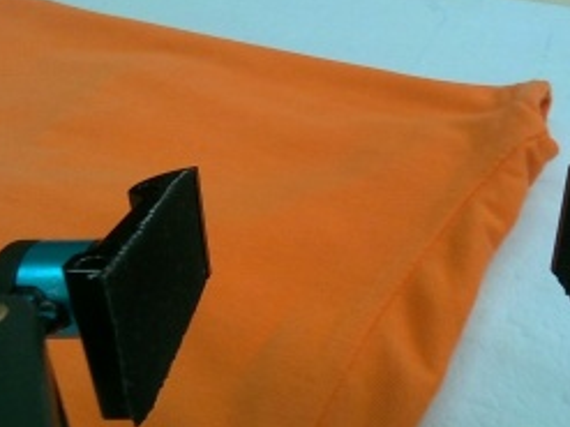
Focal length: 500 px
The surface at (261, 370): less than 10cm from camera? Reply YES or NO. NO
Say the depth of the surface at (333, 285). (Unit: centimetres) The surface at (333, 285) sits 17.5cm from the camera.
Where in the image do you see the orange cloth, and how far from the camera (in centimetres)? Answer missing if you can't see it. (315, 215), 19.8cm
